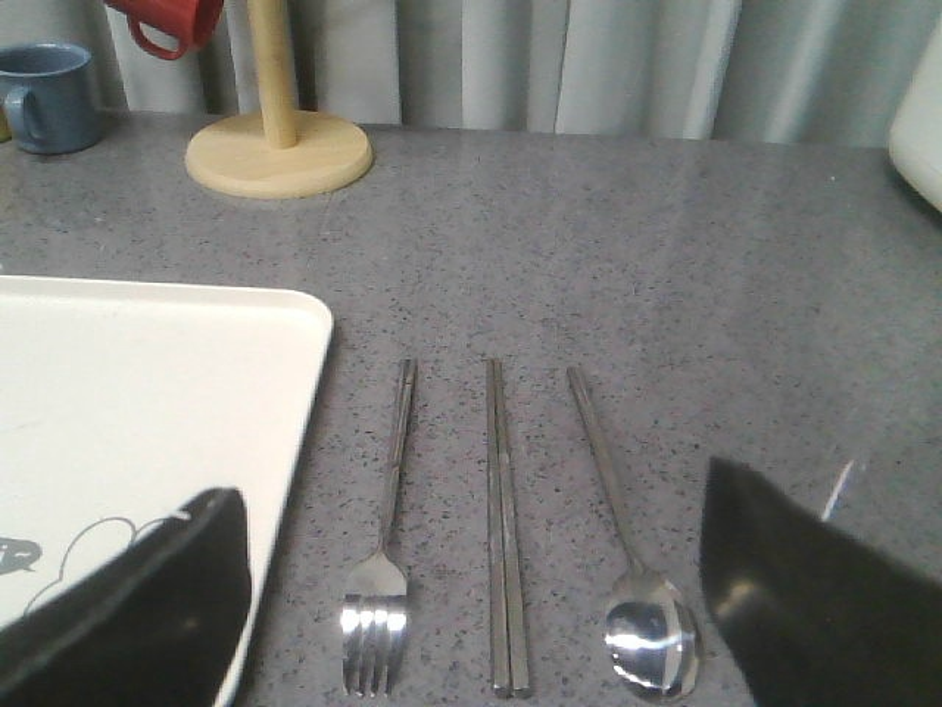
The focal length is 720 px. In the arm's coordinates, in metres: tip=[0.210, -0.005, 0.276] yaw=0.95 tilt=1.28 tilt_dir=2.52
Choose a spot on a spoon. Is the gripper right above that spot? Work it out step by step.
Spoon: at (652, 637)
Going straight down, the gripper lands: below the picture
Gap right in the picture ~ 0.068 m
Gap up in the picture ~ 0.083 m
Picture right, in the arm's axes = (cos(yaw), sin(yaw)) = (cos(0.95), sin(0.95)) = (0.582, 0.813)
Picture up, in the arm's axes = (-sin(yaw), cos(yaw)) = (-0.813, 0.582)
Move = gap right * picture right + gap up * picture up = 0.068 * (0.582, 0.813) + 0.083 * (-0.813, 0.582) = (-0.028, 0.104) m
New position = tip + move = (0.210, -0.005) + (-0.028, 0.104) = (0.182, 0.099) m
Distance to move = sqrt((-0.028)**2 + 0.104**2) = 0.108 m
Lined up (within 0.02 m)? 0.108 >= 0.02, so no
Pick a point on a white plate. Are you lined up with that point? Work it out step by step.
White plate: at (149, 396)
Going straight down, the gripper lands: below the picture
Gap right in the picture ~ -0.169 m
Gap up in the picture ~ 0.206 m
Picture right, in the arm's axes = (cos(yaw), sin(yaw)) = (cos(0.95), sin(0.95)) = (0.582, 0.813)
Picture up, in the arm's axes = (-sin(yaw), cos(yaw)) = (-0.813, 0.582)
Move = gap right * picture right + gap up * picture up = -0.169 * (0.582, 0.813) + 0.206 * (-0.813, 0.582) = (-0.266, -0.018) m
New position = tip + move = (0.210, -0.005) + (-0.266, -0.018) = (-0.056, -0.023) m
Distance to move = sqrt((-0.266)**2 + (-0.018)**2) = 0.267 m
Lined up (within 0.02 m)? 0.267 >= 0.02, so no
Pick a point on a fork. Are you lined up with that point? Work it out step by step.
Fork: at (374, 611)
Going straight down, the gripper lands: below the picture
Gap right in the picture ~ -0.041 m
Gap up in the picture ~ 0.088 m
Picture right, in the arm's axes = (cos(yaw), sin(yaw)) = (cos(0.95), sin(0.95)) = (0.582, 0.813)
Picture up, in the arm's axes = (-sin(yaw), cos(yaw)) = (-0.813, 0.582)
Move = gap right * picture right + gap up * picture up = -0.041 * (0.582, 0.813) + 0.088 * (-0.813, 0.582) = (-0.095, 0.018) m
New position = tip + move = (0.210, -0.005) + (-0.095, 0.018) = (0.115, 0.013) m
Distance to move = sqrt((-0.095)**2 + 0.018**2) = 0.097 m
Lined up (within 0.02 m)? 0.097 >= 0.02, so no
